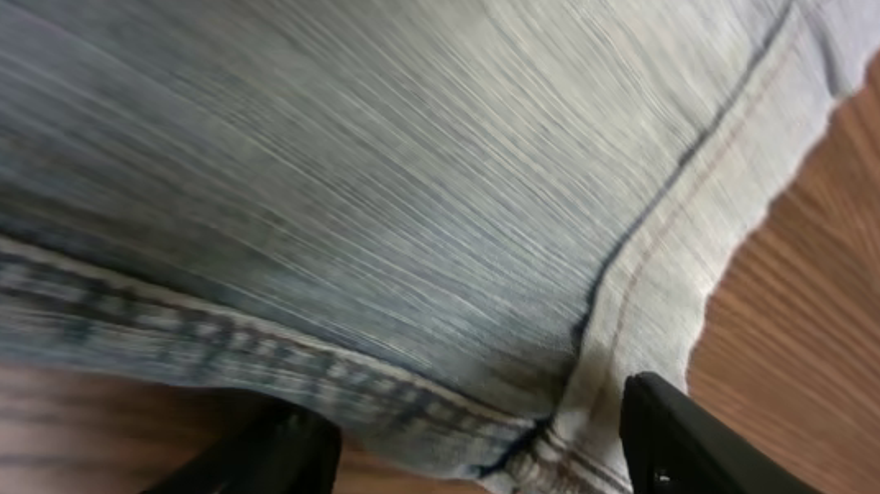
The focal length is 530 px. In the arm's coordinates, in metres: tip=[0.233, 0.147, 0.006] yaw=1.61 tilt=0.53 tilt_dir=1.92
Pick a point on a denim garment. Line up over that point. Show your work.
Denim garment: at (383, 150)
Going straight down, the gripper lands at: (447, 366)
Offset right in the picture ~ -0.010 m
Offset up in the picture ~ 0.043 m
Picture right, in the arm's axes = (cos(yaw), sin(yaw)) = (cos(1.61), sin(1.61)) = (-0.039, 0.999)
Picture up, in the arm's axes = (-sin(yaw), cos(yaw)) = (-0.999, -0.039)
Move = offset right * picture right + offset up * picture up = -0.010 * (-0.039, 0.999) + 0.043 * (-0.999, -0.039) = (-0.043, -0.012) m
New position = tip + move = (0.233, 0.147) + (-0.043, -0.012) = (0.190, 0.135) m
Length of the move = sqrt((-0.043)**2 + (-0.012)**2) = 0.045 m
Lined up before the move (within 0.02 m)? 0.045 >= 0.02, so no
